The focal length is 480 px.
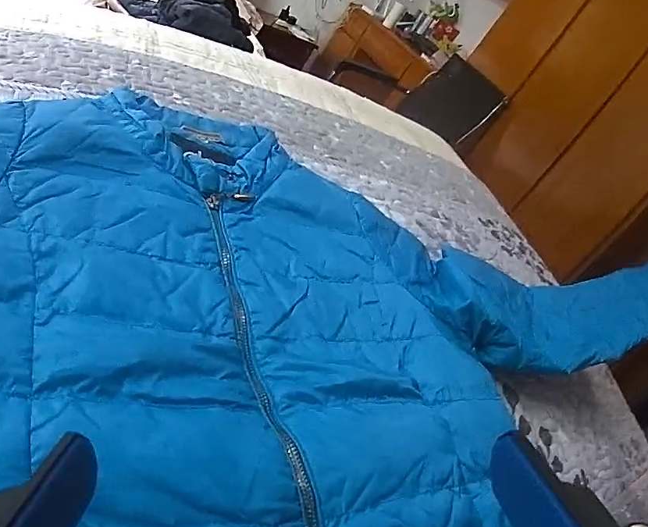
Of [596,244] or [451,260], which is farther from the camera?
[596,244]

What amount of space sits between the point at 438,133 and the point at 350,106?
1340mm

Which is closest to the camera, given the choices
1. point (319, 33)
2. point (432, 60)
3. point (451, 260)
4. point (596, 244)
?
point (451, 260)

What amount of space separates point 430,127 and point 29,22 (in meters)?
1.85

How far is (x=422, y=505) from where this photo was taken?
0.25 metres

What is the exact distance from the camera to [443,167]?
84.0cm

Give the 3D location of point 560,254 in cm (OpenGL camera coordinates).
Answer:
(89.4, 4.7, -165.7)

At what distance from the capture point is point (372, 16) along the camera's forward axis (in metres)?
2.80

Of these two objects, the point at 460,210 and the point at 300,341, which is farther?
the point at 460,210

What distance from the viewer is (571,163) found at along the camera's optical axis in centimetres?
165.1

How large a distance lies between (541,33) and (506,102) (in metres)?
0.38

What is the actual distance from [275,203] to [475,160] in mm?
1801

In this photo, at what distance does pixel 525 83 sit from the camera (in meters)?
1.84

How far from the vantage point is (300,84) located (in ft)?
2.50

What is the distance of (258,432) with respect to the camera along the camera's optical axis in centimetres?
23.1

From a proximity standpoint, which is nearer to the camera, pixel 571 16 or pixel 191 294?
pixel 191 294

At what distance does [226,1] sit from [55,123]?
0.71 meters

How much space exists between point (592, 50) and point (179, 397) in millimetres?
2011

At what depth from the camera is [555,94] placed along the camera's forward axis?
5.639 feet

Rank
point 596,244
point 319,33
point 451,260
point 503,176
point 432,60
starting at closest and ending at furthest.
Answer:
point 451,260
point 596,244
point 503,176
point 432,60
point 319,33

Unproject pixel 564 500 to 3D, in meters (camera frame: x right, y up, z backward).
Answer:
(0.050, -0.047, -0.080)

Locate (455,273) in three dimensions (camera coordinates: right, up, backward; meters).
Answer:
(0.127, -0.008, -0.450)

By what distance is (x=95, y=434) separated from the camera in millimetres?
184
